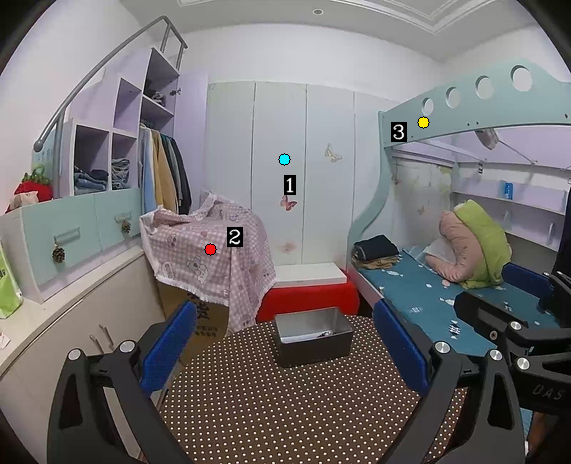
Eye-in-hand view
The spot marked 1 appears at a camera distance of 1.583 metres.
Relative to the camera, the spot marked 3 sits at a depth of 1.016 metres.
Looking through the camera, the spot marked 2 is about 0.901 metres away.
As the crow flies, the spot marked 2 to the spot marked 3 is 1.380 metres.
